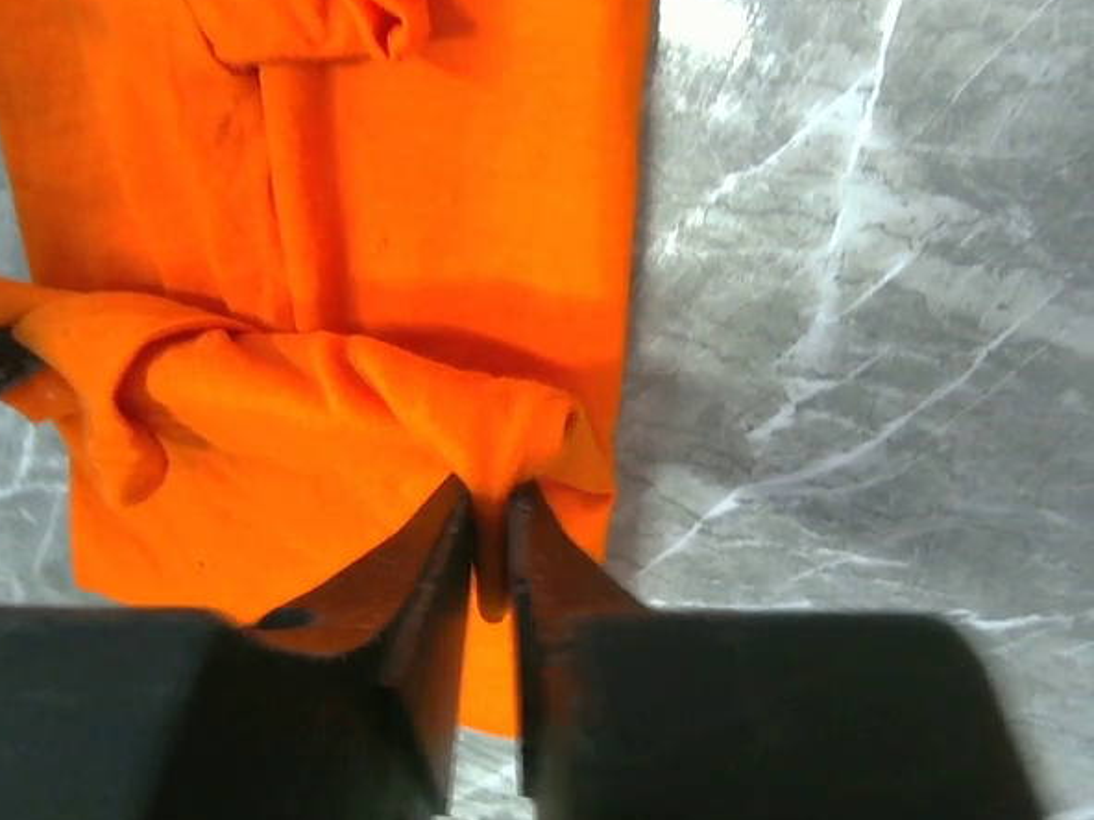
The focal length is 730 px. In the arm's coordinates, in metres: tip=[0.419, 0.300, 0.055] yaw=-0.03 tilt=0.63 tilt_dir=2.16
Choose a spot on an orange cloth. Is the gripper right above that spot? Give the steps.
Orange cloth: pixel (324, 189)
Where the gripper would land: (556, 421)
Gap right in the image ≈ -0.055 m
Gap up in the image ≈ 0.054 m
Image right, in the arm's axes = (cos(yaw), sin(yaw)) = (cos(-0.03), sin(-0.03)) = (1.000, -0.030)
Image up, in the arm's axes = (-sin(yaw), cos(yaw)) = (0.030, 1.000)
Move = gap right * image right + gap up * image up = -0.055 * (1.000, -0.030) + 0.054 * (0.030, 1.000) = (-0.053, 0.056) m
Goal = tip + move = (0.419, 0.300) + (-0.053, 0.056) = (0.366, 0.356) m
Distance to move = sqrt((-0.053)^2 + 0.056^2) = 0.077 m
Lined up (within 0.02 m)? 0.077 >= 0.02, so no
